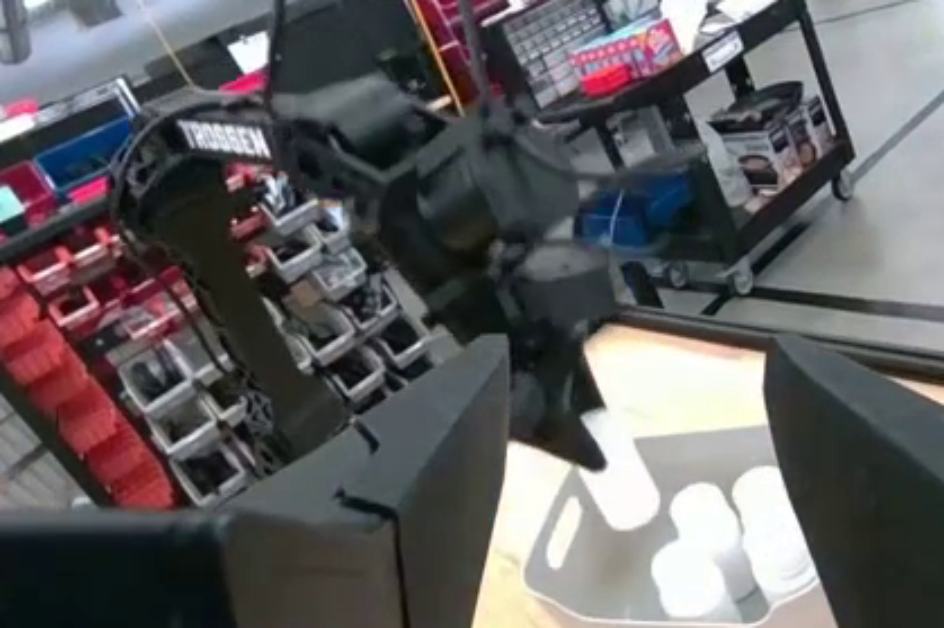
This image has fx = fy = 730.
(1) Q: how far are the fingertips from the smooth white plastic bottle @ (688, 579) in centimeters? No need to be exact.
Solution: The distance separating the smooth white plastic bottle @ (688, 579) from the fingertips is 37 centimeters.
